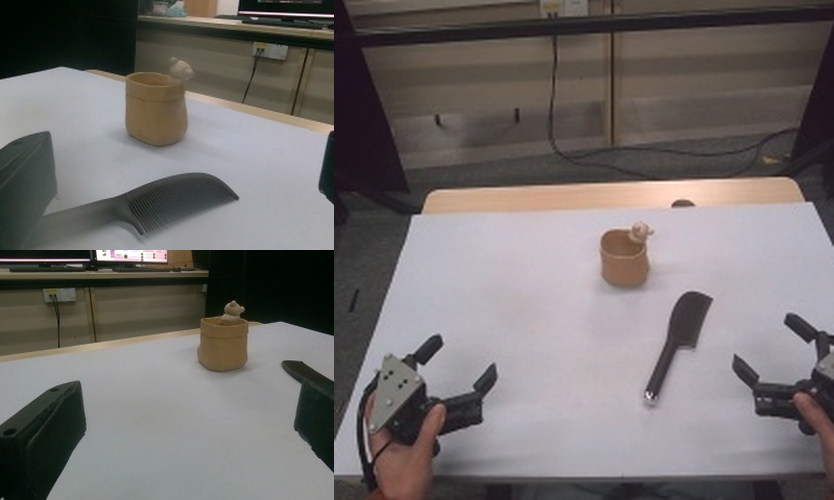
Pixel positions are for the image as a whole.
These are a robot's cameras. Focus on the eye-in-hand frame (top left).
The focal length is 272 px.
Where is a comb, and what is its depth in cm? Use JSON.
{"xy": [148, 209], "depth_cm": 23.1}
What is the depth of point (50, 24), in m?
1.406
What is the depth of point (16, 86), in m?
0.548
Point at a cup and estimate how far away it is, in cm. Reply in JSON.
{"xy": [156, 108], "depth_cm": 32.3}
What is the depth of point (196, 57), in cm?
167.4
